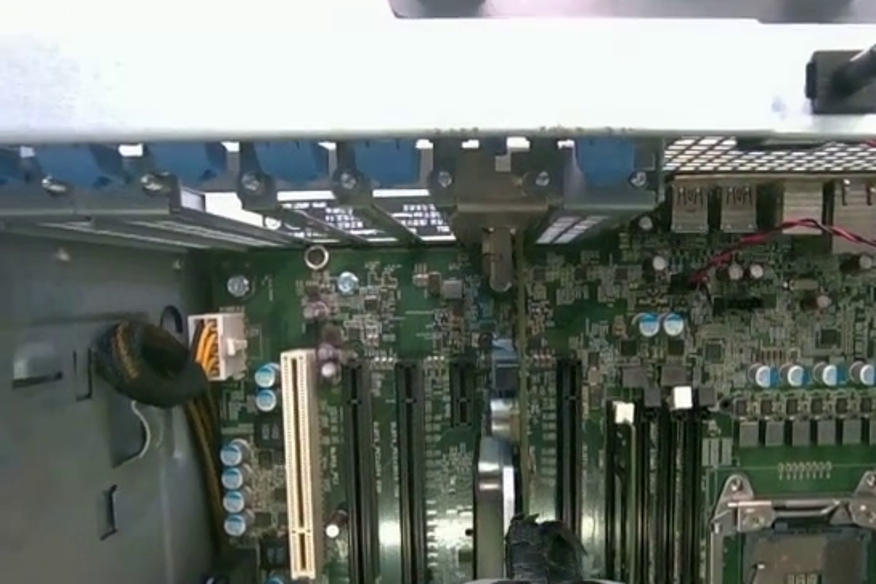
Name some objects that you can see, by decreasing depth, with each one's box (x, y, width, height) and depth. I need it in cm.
black memory slot: [555, 359, 27, 175], 24.5 cm
black memory slot: [449, 359, 28, 69], 24.4 cm
blue capacitor: [780, 364, 29, 23], 24.1 cm
blue capacitor: [223, 512, 29, 25], 24.0 cm
blue capacitor: [634, 313, 27, 26], 23.9 cm
blue capacitor: [220, 440, 30, 27], 23.9 cm
blue capacitor: [221, 465, 28, 26], 23.9 cm
blue capacitor: [255, 388, 23, 24], 23.8 cm
blue capacitor: [253, 363, 28, 25], 23.8 cm
white PCI slot: [281, 350, 43, 229], 23.0 cm
white power connector: [188, 311, 59, 71], 22.4 cm

